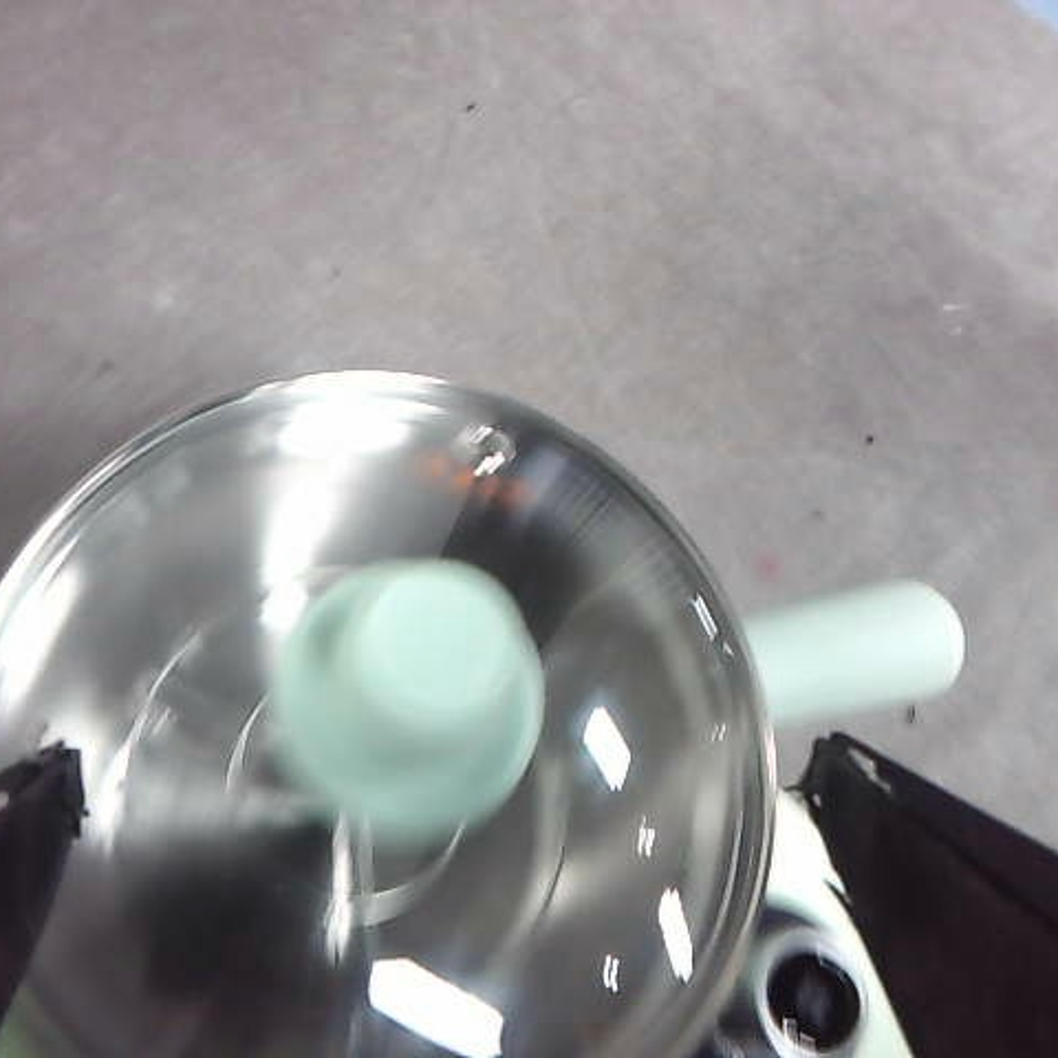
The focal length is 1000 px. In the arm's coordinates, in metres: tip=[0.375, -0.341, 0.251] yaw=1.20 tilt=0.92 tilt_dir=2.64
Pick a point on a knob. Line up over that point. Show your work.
Knob: pixel (408, 695)
Where the gripper would land: (373, 924)
Offset right in the image ~ -0.003 m
Offset up in the image ~ 0.020 m
Image right, in the arm's axes = (cos(yaw), sin(yaw)) = (cos(1.20), sin(1.20)) = (0.362, 0.932)
Image up, in the arm's axes = (-sin(yaw), cos(yaw)) = (-0.932, 0.362)
Move = offset right * image right + offset up * image up = -0.003 * (0.362, 0.932) + 0.020 * (-0.932, 0.362) = (-0.020, 0.004) m
Target = tip + move = (0.375, -0.341) + (-0.020, 0.004) = (0.355, -0.337) m
Distance to move = sqrt((-0.020)**2 + 0.004**2) = 0.02040 m
Lined up before the move (within 0.02 m)? 0.02040 >= 0.02, so no
